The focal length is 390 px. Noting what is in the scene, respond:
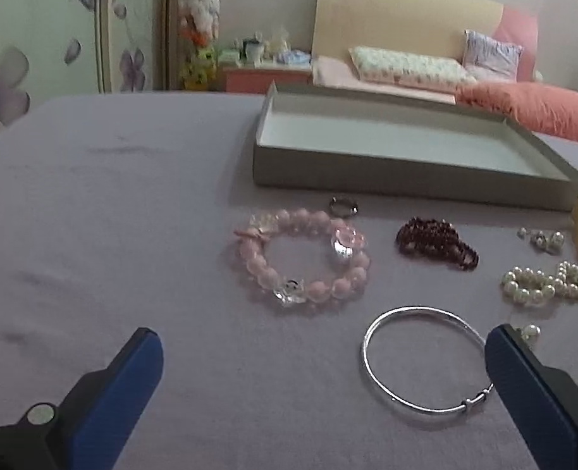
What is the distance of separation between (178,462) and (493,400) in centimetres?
14.6

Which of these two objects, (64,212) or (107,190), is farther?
(107,190)

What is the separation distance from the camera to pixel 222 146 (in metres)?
0.37

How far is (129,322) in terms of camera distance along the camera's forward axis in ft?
0.62

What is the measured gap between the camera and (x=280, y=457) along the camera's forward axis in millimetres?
139

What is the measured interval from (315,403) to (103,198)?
0.23 m

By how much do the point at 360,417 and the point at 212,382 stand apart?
68 mm

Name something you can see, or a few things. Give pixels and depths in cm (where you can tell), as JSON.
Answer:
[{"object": "bed", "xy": [455, 77]}, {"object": "empty grey tray", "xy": [410, 175], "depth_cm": 29.8}, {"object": "small ring", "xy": [344, 207]}, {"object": "pink bead bracelet", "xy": [301, 262]}, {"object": "pearl string", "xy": [546, 283]}, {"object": "dark red bead bracelet", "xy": [436, 243]}]

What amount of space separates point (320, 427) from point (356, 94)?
0.41 m

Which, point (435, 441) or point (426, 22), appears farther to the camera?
point (426, 22)

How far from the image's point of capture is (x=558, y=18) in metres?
1.90

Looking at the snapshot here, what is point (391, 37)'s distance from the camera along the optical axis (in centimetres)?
201.7

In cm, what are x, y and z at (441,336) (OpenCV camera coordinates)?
(8.1, 5.5, 19.3)

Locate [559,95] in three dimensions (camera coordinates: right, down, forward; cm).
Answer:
(104.6, -54.7, 117.8)

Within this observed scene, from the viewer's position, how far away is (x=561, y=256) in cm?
25.6

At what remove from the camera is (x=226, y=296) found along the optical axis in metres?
0.21

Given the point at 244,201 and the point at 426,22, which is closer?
the point at 244,201

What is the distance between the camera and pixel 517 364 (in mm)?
83
